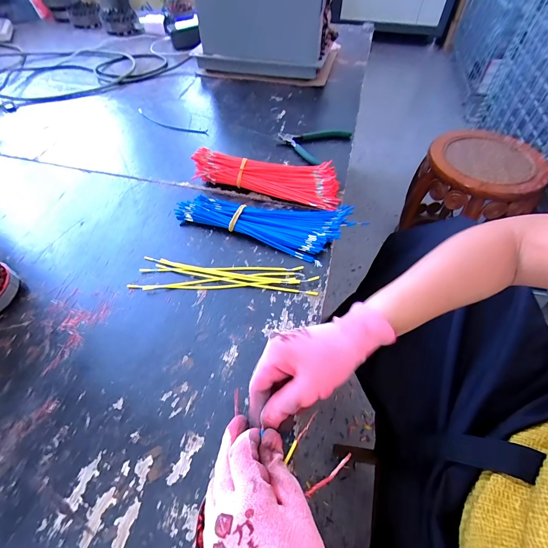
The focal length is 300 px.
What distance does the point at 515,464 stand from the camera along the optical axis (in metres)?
0.302

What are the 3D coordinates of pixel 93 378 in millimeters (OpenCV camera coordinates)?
(-205, 119, 346)

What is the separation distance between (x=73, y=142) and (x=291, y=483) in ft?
2.367

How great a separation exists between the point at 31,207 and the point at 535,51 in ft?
4.771

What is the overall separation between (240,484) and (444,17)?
8.730 feet

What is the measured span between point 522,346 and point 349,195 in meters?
0.988

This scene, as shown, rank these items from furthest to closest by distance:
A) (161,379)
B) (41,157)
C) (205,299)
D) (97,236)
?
(41,157), (97,236), (205,299), (161,379)

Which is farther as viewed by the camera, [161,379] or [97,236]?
[97,236]

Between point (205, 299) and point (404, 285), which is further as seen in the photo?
point (205, 299)

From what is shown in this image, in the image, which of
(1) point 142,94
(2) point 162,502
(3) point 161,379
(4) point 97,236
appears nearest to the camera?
(2) point 162,502

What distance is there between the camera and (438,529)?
329 mm

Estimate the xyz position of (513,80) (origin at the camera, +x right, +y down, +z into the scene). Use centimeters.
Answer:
(86.9, -70.4, 110.4)

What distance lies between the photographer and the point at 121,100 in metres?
0.728

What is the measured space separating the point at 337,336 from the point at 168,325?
22.0 cm

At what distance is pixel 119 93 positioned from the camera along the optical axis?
75.3 centimetres

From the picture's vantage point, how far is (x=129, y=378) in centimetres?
34.7

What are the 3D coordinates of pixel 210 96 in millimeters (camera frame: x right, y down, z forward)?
(-156, -436, 744)

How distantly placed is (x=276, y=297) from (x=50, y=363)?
281 mm

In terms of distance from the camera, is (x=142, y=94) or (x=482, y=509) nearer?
(x=482, y=509)

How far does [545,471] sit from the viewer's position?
0.273 m

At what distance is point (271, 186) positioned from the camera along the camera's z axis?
1.647ft

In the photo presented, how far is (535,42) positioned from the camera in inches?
38.56

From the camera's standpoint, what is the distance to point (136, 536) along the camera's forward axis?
0.262 meters
